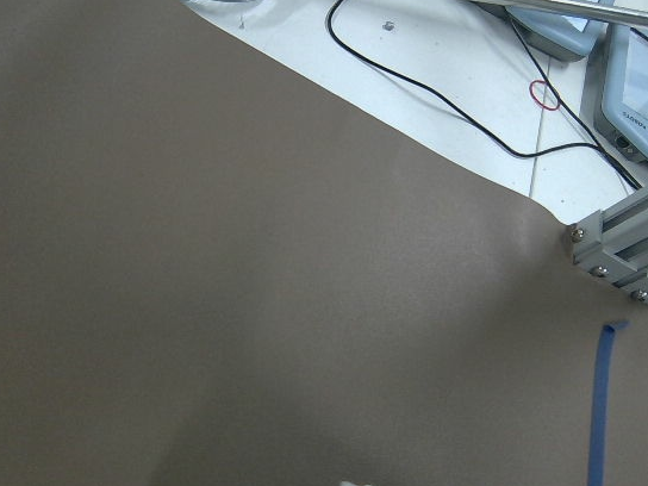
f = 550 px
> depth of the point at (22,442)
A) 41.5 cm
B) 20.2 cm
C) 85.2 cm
B
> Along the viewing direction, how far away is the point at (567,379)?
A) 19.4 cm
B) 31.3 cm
B
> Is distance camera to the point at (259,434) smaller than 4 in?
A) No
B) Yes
A
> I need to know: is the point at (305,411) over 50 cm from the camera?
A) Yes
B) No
B
